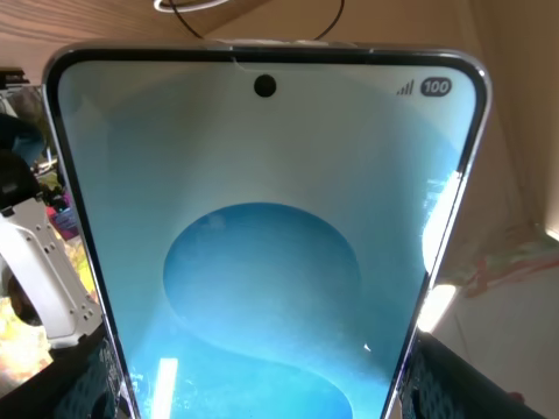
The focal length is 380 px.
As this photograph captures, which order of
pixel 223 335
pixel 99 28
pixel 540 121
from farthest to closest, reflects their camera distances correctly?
pixel 540 121
pixel 99 28
pixel 223 335

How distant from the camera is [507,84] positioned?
78.3cm

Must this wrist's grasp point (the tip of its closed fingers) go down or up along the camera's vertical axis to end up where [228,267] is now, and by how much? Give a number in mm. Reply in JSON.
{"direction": "up", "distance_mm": 22}

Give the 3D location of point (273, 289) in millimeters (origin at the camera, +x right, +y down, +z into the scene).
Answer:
(-1, 17, 81)

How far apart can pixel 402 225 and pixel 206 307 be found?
1.77 inches

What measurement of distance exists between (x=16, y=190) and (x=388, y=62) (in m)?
0.50

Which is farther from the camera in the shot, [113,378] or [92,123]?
[113,378]

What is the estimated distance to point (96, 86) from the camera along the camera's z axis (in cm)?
6.0

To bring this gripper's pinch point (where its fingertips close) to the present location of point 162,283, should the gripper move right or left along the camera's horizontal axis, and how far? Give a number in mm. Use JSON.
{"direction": "left", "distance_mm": 20}

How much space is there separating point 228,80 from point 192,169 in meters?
0.02

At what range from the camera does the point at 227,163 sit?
0.07 m

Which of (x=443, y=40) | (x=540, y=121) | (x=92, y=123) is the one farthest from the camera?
(x=443, y=40)

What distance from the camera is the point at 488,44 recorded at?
76.9 cm

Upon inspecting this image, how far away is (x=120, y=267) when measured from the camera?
77 mm

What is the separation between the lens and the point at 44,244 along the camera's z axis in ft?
1.48

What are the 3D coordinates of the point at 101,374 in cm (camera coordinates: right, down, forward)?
(-4.1, 3.8, 8.4)

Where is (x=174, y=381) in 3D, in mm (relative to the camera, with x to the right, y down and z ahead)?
(-27, 43, 93)

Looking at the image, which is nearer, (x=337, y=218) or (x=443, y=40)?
(x=337, y=218)

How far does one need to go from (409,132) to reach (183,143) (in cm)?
4.0

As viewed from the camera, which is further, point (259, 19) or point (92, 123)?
point (259, 19)

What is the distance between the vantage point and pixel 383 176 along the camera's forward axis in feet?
0.23

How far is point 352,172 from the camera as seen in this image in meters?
0.07

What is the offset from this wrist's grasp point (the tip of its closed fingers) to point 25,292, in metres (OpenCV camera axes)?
(-0.312, 0.070, 0.358)

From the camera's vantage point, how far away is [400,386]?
9.6 centimetres

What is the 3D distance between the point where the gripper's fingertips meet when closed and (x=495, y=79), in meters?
0.91

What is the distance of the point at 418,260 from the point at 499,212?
1021 mm

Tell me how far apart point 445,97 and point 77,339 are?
526 mm
